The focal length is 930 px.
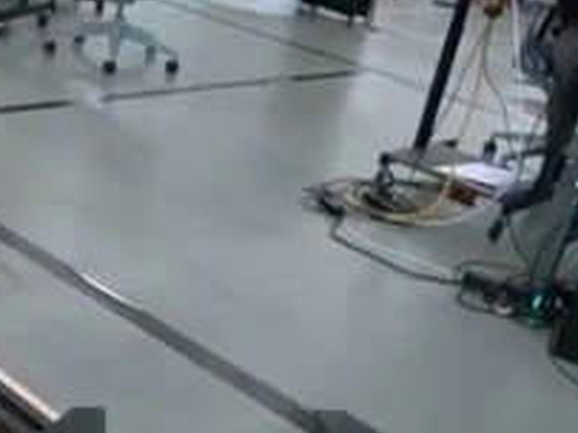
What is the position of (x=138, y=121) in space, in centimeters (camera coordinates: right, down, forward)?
(-63.0, -39.2, 380.8)

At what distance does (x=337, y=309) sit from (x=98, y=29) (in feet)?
8.740

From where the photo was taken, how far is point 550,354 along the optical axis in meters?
2.673

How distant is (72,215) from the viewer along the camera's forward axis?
2802mm

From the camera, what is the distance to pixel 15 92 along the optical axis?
3813mm

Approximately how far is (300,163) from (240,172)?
317 millimetres

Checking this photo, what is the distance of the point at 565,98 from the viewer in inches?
125.60

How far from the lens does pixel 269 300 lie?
2.584m

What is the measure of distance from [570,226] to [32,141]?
1.817m

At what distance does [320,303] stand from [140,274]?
1.670 feet

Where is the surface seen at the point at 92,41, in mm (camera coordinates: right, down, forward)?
(-1041, -920, 4842)

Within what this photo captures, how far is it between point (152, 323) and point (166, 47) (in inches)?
116.79

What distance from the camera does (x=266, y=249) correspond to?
9.509 ft

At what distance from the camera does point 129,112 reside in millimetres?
3910

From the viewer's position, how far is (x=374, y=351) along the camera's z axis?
2443 millimetres

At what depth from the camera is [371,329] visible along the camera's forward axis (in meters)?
2.563

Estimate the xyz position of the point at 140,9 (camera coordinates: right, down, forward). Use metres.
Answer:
(-0.945, -1.293, 5.847)

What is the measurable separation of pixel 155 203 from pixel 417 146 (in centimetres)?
122.1
